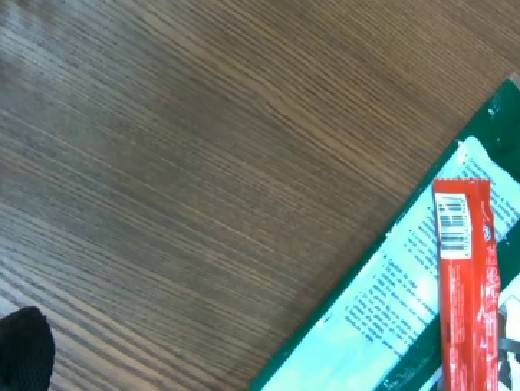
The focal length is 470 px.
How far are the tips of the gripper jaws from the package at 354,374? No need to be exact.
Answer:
0.16 m
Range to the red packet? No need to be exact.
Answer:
0.23 m
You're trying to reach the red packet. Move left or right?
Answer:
right
